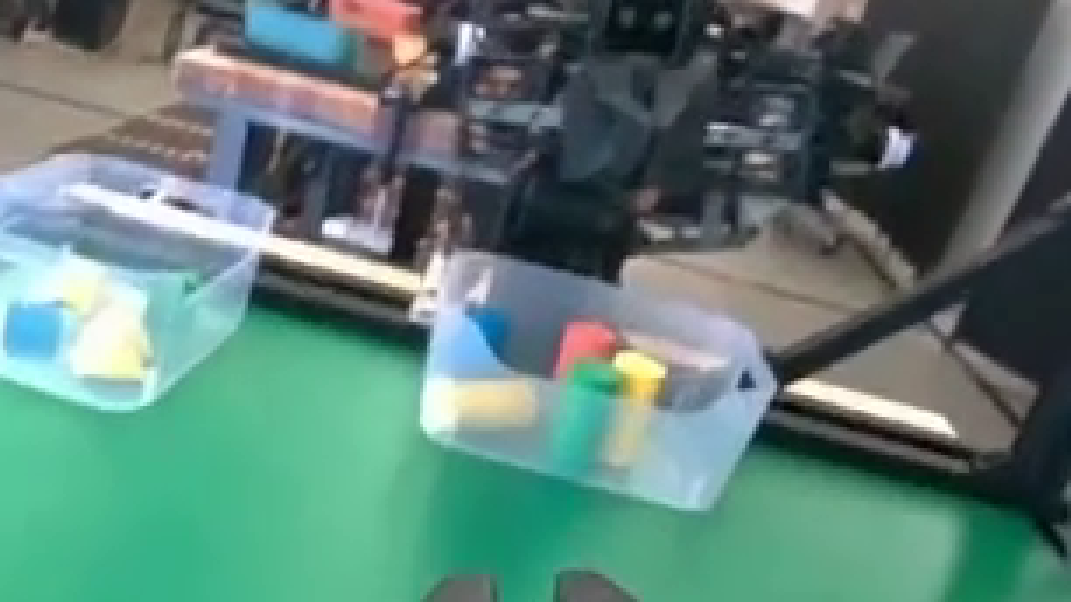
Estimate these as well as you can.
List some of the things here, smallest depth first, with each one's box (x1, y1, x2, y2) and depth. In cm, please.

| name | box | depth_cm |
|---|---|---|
| yellow block | [38, 259, 108, 318] | 58.1 |
| yellow block | [66, 304, 154, 385] | 59.3 |
| blue block | [4, 301, 66, 360] | 59.7 |
| yellow block | [606, 350, 668, 469] | 64.4 |

